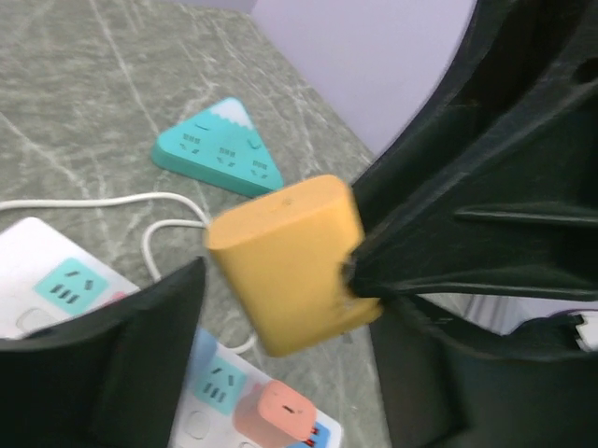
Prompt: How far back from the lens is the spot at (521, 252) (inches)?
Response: Roughly 4.4 in

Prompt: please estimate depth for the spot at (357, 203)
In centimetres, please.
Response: Roughly 12.2 cm

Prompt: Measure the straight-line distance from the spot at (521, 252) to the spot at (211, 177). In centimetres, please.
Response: Roughly 34.7 cm

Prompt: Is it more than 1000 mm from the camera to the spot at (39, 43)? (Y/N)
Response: N

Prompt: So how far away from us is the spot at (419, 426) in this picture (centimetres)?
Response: Roughly 8.0 cm

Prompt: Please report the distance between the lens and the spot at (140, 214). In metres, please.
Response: Roughly 0.351 m

